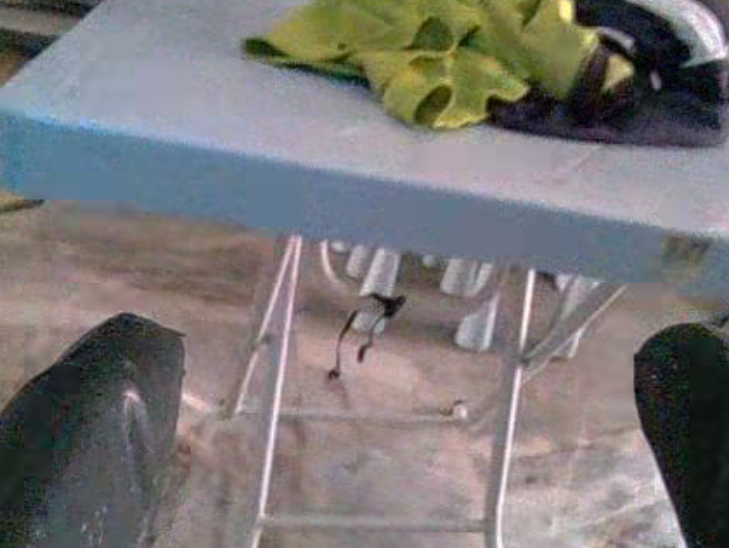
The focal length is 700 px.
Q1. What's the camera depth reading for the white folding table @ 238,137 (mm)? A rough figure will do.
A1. 336 mm

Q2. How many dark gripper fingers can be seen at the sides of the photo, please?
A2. Two fingers

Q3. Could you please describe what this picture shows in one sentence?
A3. A yellow-green cloth lies beside a dark object with a pale curved part on a blue-grey surface with thin metal legs, with dark gripper fingers at the left and right edges.

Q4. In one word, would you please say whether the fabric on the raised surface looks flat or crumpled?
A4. Crumpled

